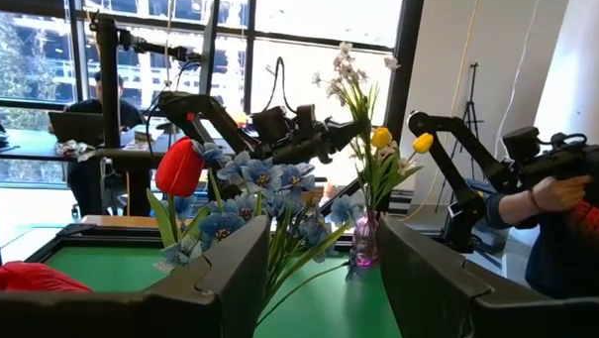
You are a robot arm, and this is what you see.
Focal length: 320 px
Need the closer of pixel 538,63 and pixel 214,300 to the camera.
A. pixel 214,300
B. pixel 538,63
A
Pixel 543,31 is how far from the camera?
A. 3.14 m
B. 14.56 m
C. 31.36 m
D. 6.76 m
A
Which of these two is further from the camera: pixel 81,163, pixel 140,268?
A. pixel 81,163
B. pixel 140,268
A
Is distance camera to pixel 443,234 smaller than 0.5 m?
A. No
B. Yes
A
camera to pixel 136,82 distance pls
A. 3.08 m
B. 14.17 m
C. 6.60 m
A
